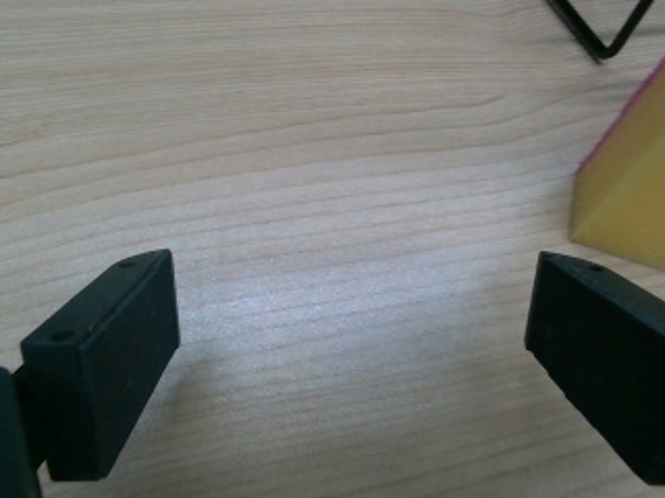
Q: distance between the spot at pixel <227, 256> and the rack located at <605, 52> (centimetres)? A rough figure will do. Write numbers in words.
Sixteen centimetres
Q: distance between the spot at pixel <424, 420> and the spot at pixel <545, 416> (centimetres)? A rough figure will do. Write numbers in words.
Three centimetres
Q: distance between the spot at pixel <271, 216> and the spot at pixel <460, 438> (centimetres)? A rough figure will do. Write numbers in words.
Eight centimetres
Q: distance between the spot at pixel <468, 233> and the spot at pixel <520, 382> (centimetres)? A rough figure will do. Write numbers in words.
Four centimetres
